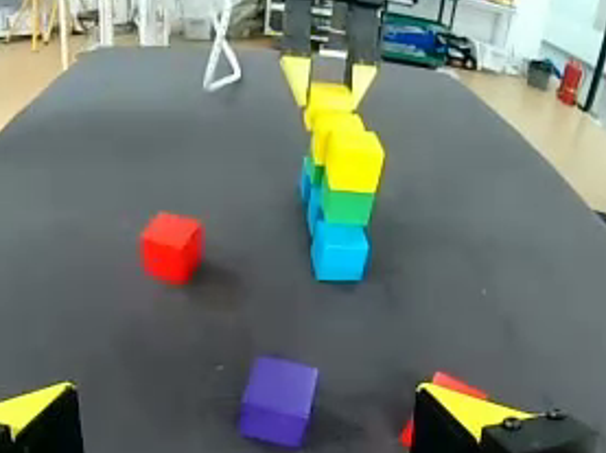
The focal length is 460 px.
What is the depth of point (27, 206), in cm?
34.7
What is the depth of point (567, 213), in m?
0.397
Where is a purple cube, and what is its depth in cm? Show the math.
Pixel: (278, 401)
Edge pixels: (243, 393), (311, 410)
Span in pixels = sqrt((311 - 243)^2 + (410 - 393)^2) = 70 px
True span: about 3.0 cm
Depth = focal length * true span / span in pixels = 460 * 3.0 / 70 = 19.7 cm
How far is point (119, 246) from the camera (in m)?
0.314
